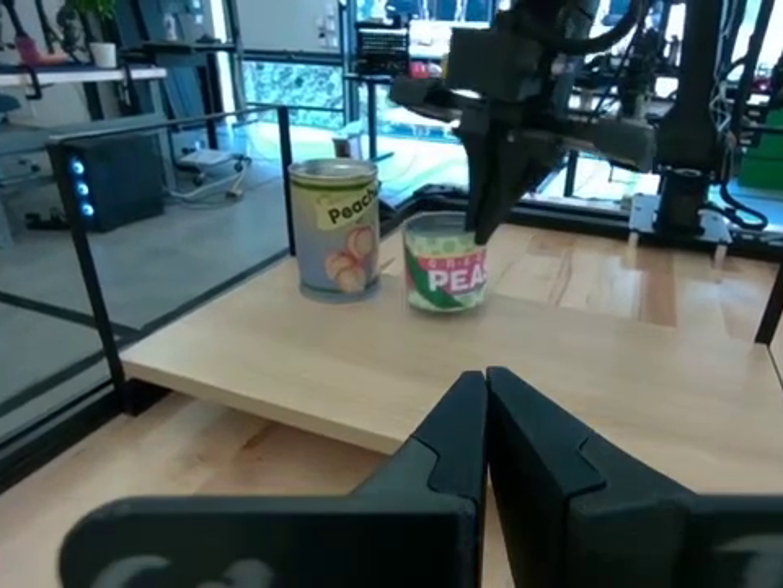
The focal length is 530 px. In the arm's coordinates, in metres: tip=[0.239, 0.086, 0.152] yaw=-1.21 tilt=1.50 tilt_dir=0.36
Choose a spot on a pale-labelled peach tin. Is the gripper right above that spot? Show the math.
Pale-labelled peach tin: pixel (335, 227)
Going straight down, the gripper lands: below the image
Error right in the image ≈ -0.081 m
Error up in the image ≈ 0.278 m
Image right, in the arm's axes = (cos(yaw), sin(yaw)) = (cos(-1.21), sin(-1.21)) = (0.353, -0.936)
Image up, in the arm's axes = (-sin(yaw), cos(yaw)) = (0.936, 0.353)
Move = error right × image right + error up × image up = -0.081 × (0.353, -0.936) + 0.278 × (0.936, 0.353) = (0.232, 0.174) m
New position = tip + move = (0.239, 0.086) + (0.232, 0.174) = (0.471, 0.260) m
Length of the move = √(0.232² + 0.174²) = 0.290 m
Lined up (within 0.02 m)? 0.290 ≥ 0.02, so no
